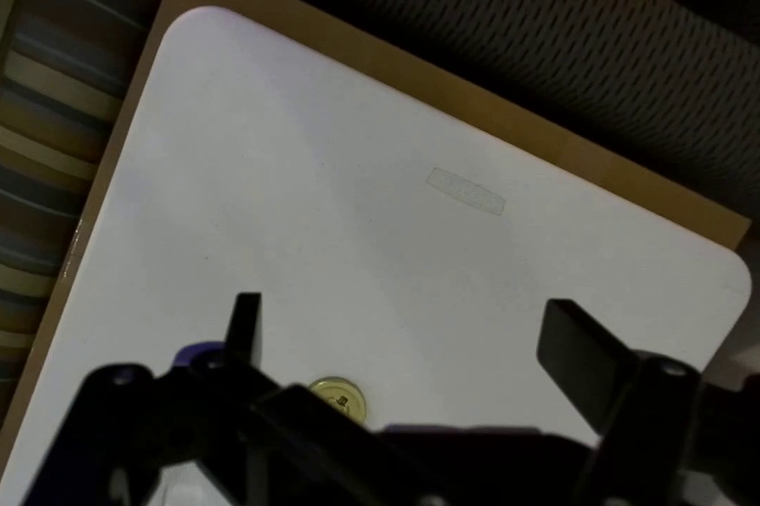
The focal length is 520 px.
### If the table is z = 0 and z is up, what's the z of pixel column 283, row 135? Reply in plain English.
Its height is 0 mm.

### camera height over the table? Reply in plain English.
The camera is at 468 mm.

